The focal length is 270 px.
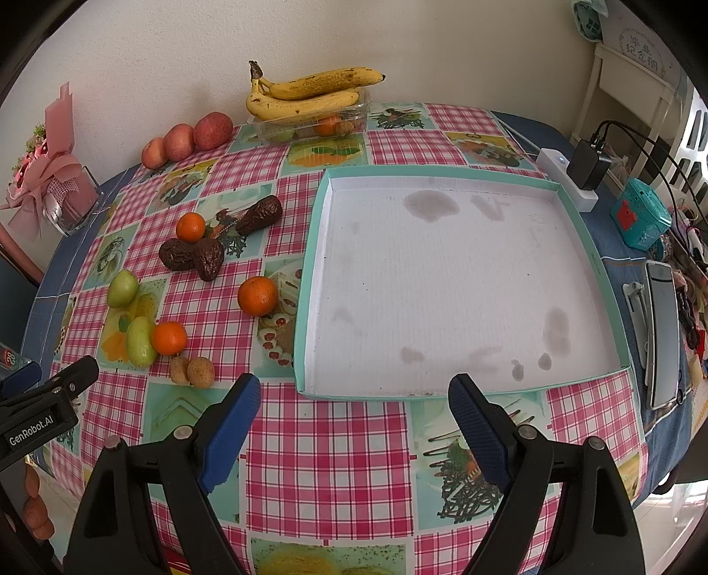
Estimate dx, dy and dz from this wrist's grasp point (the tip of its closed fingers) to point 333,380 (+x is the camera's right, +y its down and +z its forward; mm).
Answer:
(-15, 21, 69)

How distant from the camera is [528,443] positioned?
2.39 inches

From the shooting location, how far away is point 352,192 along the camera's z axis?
0.936ft

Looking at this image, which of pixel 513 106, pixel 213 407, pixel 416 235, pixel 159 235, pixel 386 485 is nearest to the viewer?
pixel 213 407

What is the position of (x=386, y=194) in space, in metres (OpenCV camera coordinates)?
(0.038, -0.121, 0.280)

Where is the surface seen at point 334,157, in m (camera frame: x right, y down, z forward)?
(-0.024, -0.196, 0.323)

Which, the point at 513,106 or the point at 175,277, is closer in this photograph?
the point at 175,277

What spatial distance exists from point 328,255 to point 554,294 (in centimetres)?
22.3

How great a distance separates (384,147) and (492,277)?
0.234 m

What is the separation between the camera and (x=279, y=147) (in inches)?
14.30

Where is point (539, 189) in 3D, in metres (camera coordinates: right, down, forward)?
(0.228, -0.140, 0.251)

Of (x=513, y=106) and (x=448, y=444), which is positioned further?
(x=513, y=106)

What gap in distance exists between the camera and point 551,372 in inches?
7.06

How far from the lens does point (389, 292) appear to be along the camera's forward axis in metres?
0.226

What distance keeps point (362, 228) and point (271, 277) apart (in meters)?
0.100

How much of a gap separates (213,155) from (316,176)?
0.822 feet

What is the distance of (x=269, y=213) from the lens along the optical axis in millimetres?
260

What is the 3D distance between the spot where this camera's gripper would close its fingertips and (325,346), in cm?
8.4

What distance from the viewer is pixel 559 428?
15.8 centimetres

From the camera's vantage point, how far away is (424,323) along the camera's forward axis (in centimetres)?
21.1

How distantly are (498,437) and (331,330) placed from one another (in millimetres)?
163

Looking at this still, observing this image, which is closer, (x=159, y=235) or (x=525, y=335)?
(x=525, y=335)

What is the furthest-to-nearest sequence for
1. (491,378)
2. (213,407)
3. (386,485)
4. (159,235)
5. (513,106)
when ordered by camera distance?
(513,106) > (159,235) > (491,378) > (386,485) > (213,407)

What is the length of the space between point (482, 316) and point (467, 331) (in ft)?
0.067

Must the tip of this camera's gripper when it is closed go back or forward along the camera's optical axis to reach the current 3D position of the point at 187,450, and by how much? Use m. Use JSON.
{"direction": "back", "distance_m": 0.069}

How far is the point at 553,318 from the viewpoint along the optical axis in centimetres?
19.9

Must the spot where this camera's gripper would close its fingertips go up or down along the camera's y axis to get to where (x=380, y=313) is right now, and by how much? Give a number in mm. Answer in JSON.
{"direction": "up", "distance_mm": 29}
